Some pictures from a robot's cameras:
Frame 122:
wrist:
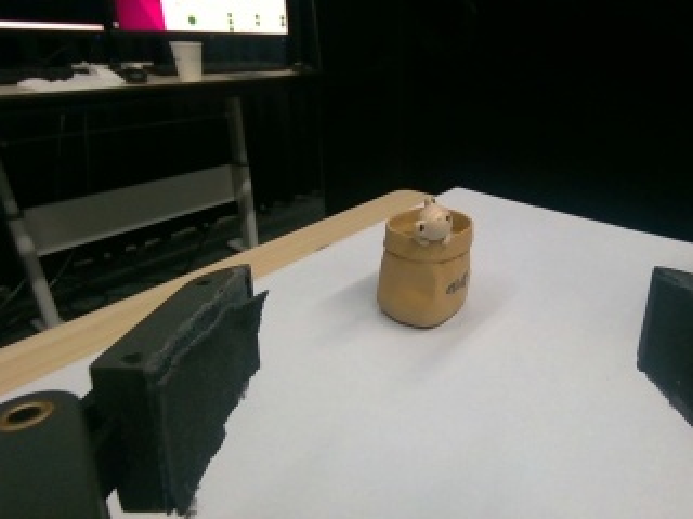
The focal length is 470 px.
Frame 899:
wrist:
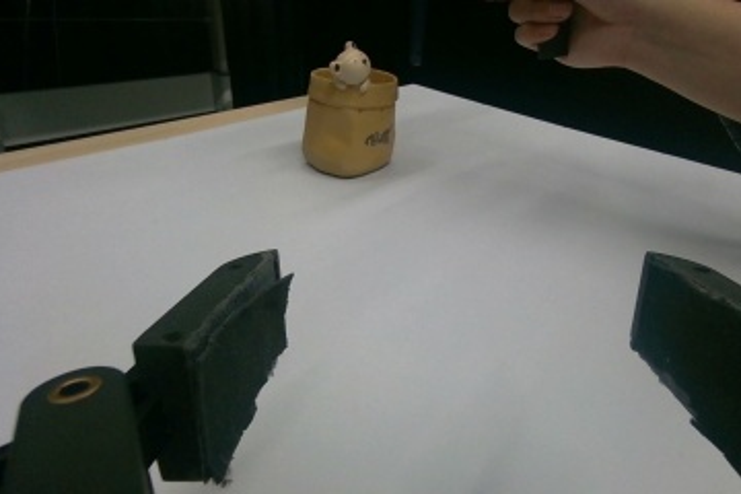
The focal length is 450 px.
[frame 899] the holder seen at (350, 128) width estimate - 72 millimeters
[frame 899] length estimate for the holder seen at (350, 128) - 102 millimeters
